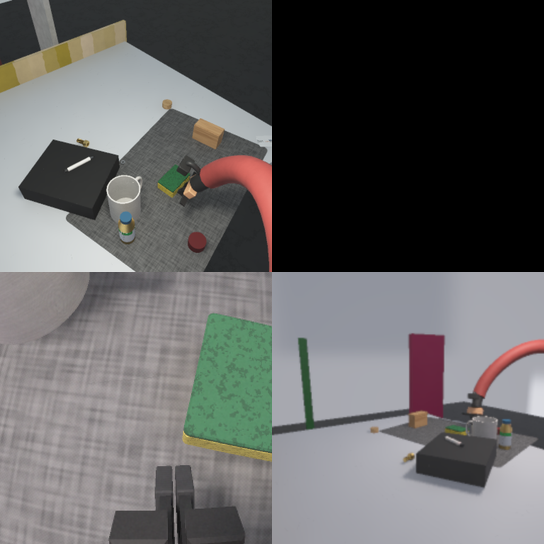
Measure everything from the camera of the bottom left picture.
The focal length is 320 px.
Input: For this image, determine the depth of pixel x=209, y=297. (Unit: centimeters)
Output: 18.2
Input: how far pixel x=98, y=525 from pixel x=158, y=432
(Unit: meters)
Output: 0.059
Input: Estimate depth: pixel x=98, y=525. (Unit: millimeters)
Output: 158
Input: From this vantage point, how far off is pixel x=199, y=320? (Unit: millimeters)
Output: 179
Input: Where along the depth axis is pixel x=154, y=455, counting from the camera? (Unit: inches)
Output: 6.4
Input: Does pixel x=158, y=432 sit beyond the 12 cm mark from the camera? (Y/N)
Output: Y
